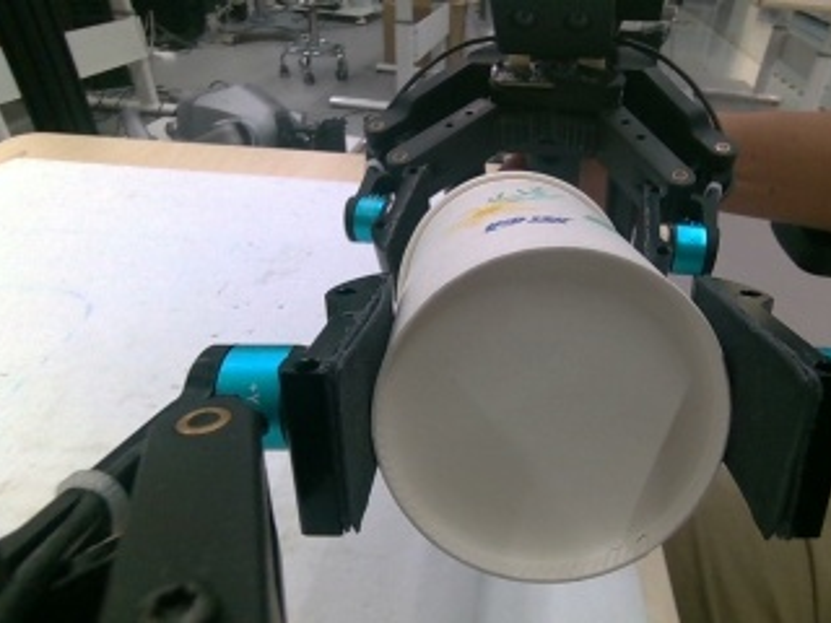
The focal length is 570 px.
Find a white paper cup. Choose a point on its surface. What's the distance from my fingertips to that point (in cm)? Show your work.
Where the fingertips would meet: at (539, 348), depth ≈ 11.4 cm
White paper cup: at (549, 408), depth ≈ 8.4 cm
Forward = object depth - fingertip depth = 8.4 - 11.4 = -3.0 cm
Right of the fingertips ≈ -0.1 cm
Down from the fingertips ≈ 0.7 cm
Distance = √(forward² + right² + down²) = √((-3.0)² + (-0.1)² + 0.7²) = 3.1 cm
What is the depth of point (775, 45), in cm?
306.3
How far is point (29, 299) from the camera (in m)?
0.337
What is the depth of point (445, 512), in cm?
8.7
